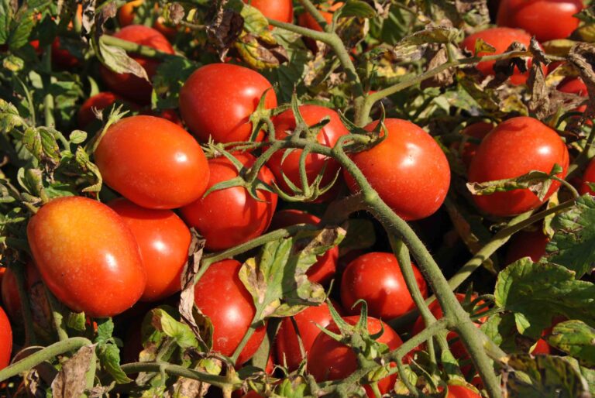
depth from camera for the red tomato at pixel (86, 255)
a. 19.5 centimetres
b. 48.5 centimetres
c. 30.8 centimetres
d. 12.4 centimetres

b.

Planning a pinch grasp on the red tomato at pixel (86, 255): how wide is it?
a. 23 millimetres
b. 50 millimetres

b.

